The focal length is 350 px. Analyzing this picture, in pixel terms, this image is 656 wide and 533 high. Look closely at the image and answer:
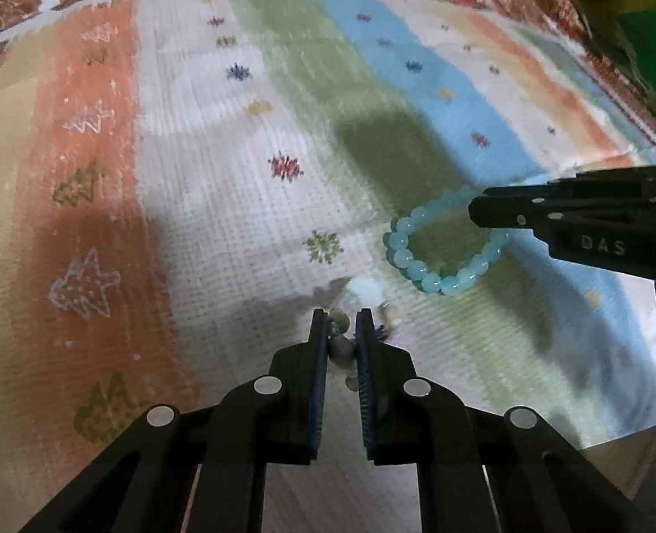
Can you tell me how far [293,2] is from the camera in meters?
0.336

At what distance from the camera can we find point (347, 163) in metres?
0.227

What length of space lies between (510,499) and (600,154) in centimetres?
50.7

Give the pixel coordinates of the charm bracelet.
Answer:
[363,299]

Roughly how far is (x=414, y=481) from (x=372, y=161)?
7.92 inches

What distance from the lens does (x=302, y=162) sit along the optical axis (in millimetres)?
217

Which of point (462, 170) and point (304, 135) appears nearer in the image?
point (304, 135)

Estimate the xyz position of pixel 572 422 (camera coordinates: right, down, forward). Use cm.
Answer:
(16.0, 10.9, 17.1)

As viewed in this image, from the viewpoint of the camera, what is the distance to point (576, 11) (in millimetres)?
704

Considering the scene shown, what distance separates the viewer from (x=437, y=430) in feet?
0.214

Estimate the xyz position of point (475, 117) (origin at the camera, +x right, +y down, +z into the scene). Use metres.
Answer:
(0.147, -0.146, 0.298)

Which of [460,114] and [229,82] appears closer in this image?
[229,82]

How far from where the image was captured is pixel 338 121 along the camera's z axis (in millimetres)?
245

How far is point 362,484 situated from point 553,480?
107 mm

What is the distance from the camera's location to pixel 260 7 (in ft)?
1.031

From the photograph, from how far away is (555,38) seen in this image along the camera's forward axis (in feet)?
2.212

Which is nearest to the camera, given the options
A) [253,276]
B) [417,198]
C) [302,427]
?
[302,427]

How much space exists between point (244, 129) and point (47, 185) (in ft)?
0.465

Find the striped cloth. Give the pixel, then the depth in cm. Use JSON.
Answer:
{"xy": [200, 136], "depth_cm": 20.7}
